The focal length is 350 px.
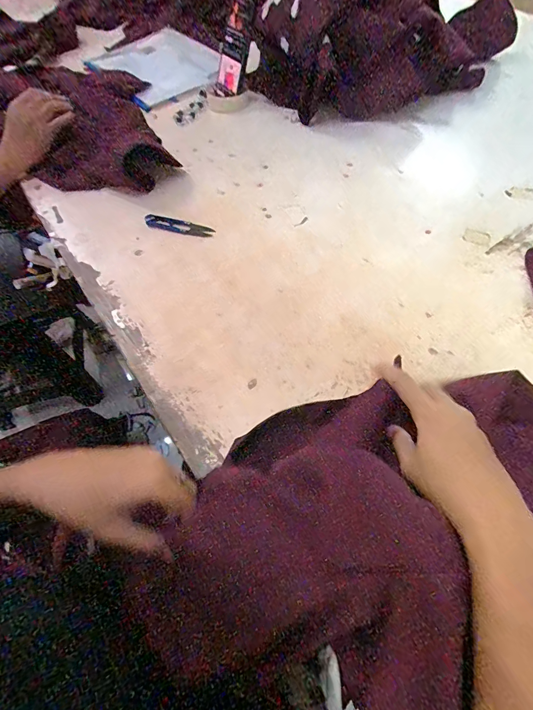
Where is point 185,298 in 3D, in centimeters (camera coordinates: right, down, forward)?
(-10.0, -6.9, 43.7)

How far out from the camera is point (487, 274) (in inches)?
16.88

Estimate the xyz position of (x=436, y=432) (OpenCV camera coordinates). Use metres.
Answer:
(0.125, 0.057, 0.261)

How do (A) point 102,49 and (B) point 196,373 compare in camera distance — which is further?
(A) point 102,49

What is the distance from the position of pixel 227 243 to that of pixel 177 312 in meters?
0.13

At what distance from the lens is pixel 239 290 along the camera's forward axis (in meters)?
0.44

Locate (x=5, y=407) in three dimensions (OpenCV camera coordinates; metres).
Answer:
(-0.843, 0.170, 1.144)

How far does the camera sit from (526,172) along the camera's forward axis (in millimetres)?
529

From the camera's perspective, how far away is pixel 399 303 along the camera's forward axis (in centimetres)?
41.2

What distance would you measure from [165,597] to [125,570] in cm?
3.6

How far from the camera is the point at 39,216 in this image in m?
0.57

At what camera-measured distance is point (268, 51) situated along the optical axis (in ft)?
2.11

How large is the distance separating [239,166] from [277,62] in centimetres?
24.3

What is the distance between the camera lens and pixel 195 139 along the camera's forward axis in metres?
0.64

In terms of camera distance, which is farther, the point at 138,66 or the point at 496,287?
the point at 138,66

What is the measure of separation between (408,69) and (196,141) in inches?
15.08

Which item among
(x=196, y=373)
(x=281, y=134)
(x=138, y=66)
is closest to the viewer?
(x=196, y=373)

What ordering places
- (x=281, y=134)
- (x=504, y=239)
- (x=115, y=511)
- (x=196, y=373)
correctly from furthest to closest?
(x=281, y=134), (x=504, y=239), (x=196, y=373), (x=115, y=511)

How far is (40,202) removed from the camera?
0.57 metres

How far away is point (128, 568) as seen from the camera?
0.27 m

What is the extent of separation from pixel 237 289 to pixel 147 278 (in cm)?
12.3

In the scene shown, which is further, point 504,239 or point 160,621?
point 504,239

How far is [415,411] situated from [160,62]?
92.4 centimetres
